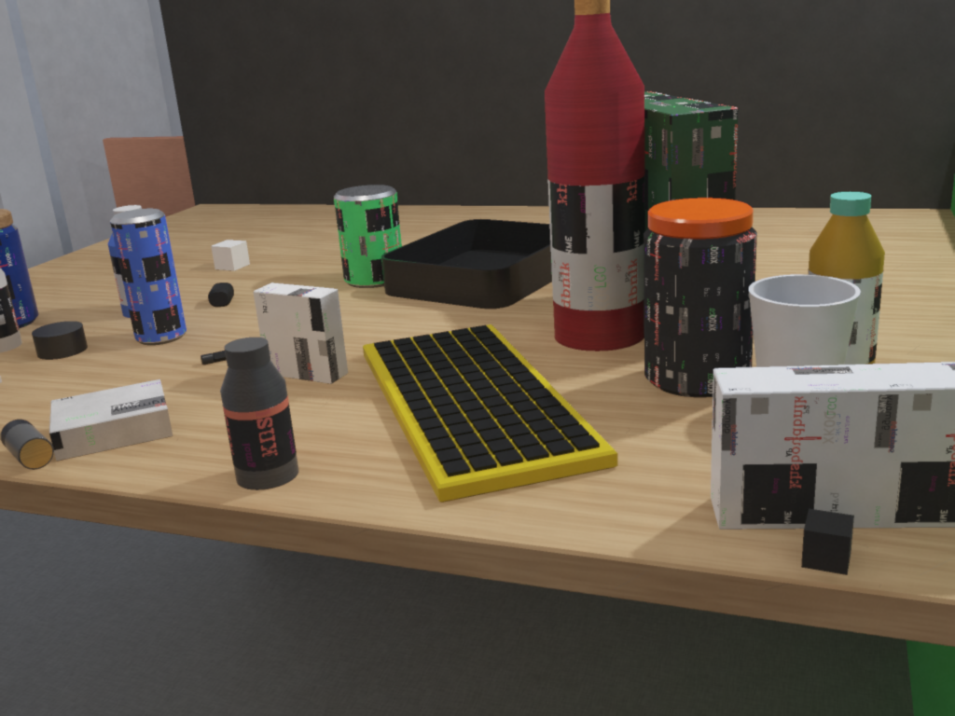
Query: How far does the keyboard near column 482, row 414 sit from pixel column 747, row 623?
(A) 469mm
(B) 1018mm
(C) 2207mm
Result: B
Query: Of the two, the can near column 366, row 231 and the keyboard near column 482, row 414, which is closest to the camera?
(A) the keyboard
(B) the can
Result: A
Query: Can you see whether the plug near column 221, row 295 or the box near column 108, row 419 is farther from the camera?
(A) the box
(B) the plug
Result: B
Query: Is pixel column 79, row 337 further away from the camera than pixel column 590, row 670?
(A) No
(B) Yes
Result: A
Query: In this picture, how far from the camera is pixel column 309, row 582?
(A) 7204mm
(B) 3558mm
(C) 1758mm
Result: C
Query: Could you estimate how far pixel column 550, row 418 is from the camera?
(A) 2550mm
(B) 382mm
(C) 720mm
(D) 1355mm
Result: C
